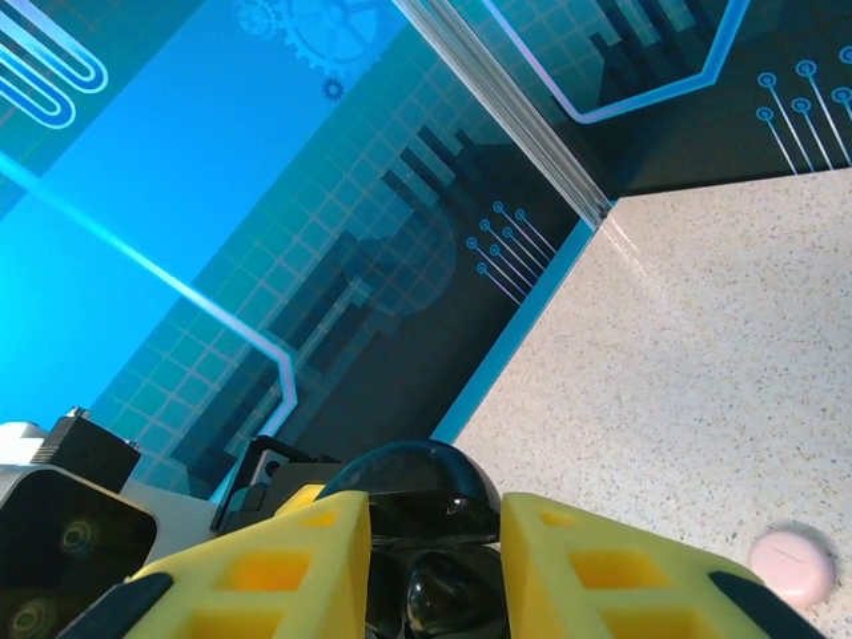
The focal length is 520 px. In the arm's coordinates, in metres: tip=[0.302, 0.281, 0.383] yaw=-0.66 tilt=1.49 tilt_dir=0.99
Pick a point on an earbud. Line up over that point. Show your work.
Earbud: pixel (446, 595)
Spot straight below the gripper: (435, 518)
Gap right in the picture ≈ -0.003 m
Gap up in the picture ≈ -0.010 m
Picture right, in the arm's axes = (cos(yaw), sin(yaw)) = (cos(-0.66), sin(-0.66)) = (0.790, -0.613)
Picture up, in the arm's axes = (-sin(yaw), cos(yaw)) = (0.613, 0.790)
Move = gap right · picture right + gap up · picture up = -0.003 · (0.790, -0.613) + (-0.010) · (0.613, 0.790) = (-0.009, -0.006) m
Goal = tip + move = (0.302, 0.281) + (-0.009, -0.006) = (0.293, 0.275) m
Length of the move = √((-0.009)² + (-0.006)²) = 0.011 m
Lined up to begin with (within 0.02 m)? 0.011 < 0.02, so yes
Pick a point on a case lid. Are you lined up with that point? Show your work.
Case lid: pixel (400, 477)
Spot straight below the gripper: (435, 518)
Gap right in the picture ≈ -0.003 m
Gap up in the picture ≈ 0.008 m
Picture right, in the arm's axes = (cos(yaw), sin(yaw)) = (cos(-0.66), sin(-0.66)) = (0.790, -0.613)
Picture up, in the arm's axes = (-sin(yaw), cos(yaw)) = (0.613, 0.790)
Move = gap right · picture right + gap up · picture up = -0.003 · (0.790, -0.613) + 0.008 · (0.613, 0.790) = (0.003, 0.008) m
Goal = tip + move = (0.302, 0.281) + (0.003, 0.008) = (0.305, 0.289) m
Length of the move = √(0.003² + 0.008²) = 0.009 m
Lined up (within 0.02 m)? 0.009 < 0.02, so yes
